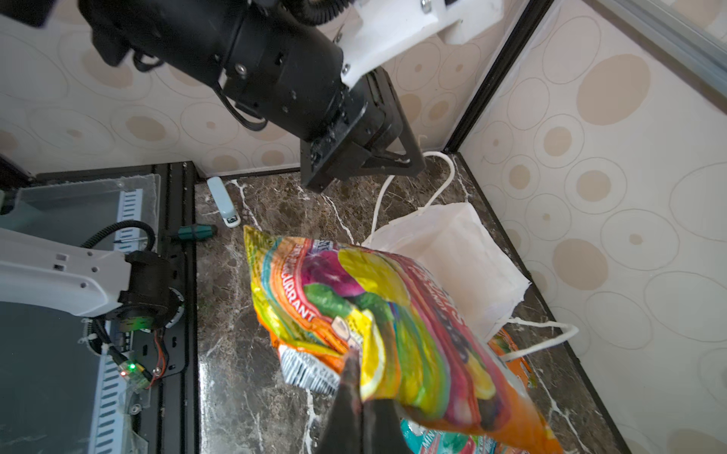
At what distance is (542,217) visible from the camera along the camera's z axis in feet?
1.980

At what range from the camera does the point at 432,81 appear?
2.013 feet

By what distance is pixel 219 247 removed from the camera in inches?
20.13

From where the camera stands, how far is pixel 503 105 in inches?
25.61

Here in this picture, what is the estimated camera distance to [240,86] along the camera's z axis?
13.3cm

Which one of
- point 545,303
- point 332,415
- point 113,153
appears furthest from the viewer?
point 545,303

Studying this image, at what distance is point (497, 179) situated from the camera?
27.60 inches

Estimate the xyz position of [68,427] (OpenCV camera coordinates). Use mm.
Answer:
(-411, 265, 354)

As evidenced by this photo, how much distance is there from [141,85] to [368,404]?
592mm

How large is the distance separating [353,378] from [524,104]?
0.716m

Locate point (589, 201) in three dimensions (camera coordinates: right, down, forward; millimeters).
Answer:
(453, -42, 509)

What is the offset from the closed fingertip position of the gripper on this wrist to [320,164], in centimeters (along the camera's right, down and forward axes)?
(-2.4, -8.4, 5.7)

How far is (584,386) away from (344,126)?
2.321 ft

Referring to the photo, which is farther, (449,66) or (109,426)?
(449,66)

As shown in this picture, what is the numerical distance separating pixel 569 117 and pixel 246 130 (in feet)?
2.238

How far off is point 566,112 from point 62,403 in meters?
0.975

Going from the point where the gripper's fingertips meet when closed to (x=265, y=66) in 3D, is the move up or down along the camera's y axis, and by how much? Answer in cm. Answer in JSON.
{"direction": "up", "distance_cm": 12.6}

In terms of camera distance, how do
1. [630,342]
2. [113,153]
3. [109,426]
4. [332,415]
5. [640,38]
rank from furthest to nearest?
1. [113,153]
2. [630,342]
3. [640,38]
4. [109,426]
5. [332,415]

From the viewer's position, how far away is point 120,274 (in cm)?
30.3

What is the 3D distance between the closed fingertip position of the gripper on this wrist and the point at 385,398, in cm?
2.4

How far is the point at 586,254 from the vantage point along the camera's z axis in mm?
530

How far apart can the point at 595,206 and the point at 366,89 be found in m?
0.586

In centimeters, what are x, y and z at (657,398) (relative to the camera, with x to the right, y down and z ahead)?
(53.1, 29.4, 45.7)

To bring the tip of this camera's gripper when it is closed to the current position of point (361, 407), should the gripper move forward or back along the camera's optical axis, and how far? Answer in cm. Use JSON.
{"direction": "back", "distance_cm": 2.5}

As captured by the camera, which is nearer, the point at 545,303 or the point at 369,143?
the point at 369,143

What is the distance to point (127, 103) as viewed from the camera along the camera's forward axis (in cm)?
45.1
